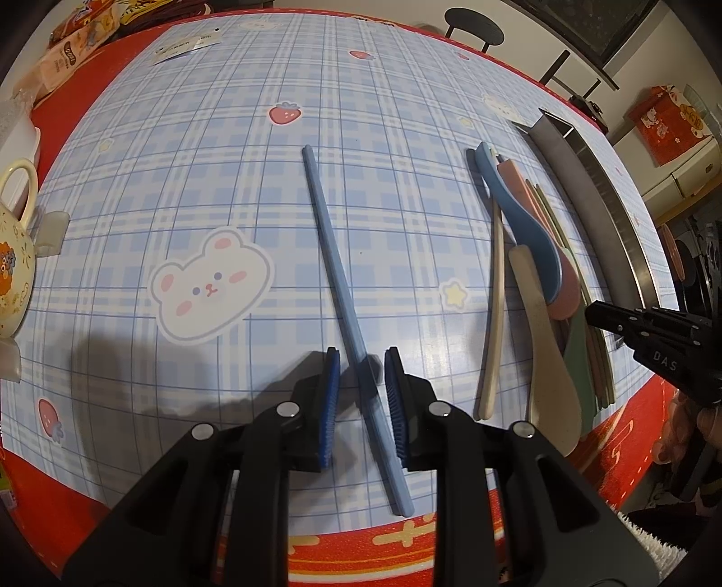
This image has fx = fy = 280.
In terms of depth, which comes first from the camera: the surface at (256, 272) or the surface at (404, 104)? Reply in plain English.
The surface at (256, 272) sits closer.
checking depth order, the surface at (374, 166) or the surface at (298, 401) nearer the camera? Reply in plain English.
The surface at (298, 401) is closer to the camera.
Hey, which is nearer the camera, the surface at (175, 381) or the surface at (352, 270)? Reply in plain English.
The surface at (175, 381), I think.
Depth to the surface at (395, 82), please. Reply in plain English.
Estimated at 227 millimetres.
